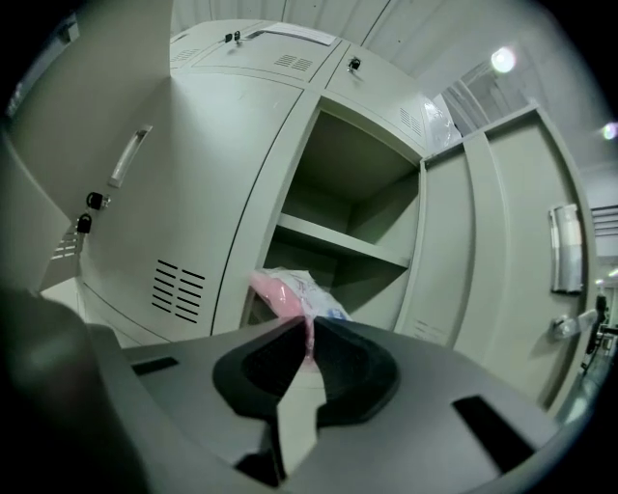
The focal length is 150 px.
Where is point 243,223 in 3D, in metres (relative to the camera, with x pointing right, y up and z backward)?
(-0.072, 0.023, -0.151)

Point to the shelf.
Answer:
(339,241)

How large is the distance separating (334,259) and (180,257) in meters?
0.562

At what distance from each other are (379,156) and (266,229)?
0.313 metres

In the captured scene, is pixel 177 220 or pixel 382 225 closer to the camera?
pixel 177 220

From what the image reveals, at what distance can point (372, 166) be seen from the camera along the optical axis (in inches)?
13.38

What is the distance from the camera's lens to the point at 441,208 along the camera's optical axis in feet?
0.644

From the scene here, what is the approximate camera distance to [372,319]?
0.325 metres

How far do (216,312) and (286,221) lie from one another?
0.152m

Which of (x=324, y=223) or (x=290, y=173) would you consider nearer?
(x=290, y=173)

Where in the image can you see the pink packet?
[281,287]

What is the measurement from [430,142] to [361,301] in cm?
46.7

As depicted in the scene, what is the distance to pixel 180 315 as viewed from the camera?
12.7cm

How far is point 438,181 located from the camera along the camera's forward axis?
0.207m

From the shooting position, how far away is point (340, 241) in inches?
9.38

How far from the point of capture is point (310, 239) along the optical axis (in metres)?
0.287

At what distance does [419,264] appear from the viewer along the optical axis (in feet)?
0.713

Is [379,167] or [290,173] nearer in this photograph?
[290,173]

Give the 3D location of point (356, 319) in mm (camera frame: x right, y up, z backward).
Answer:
(137, -217, -382)
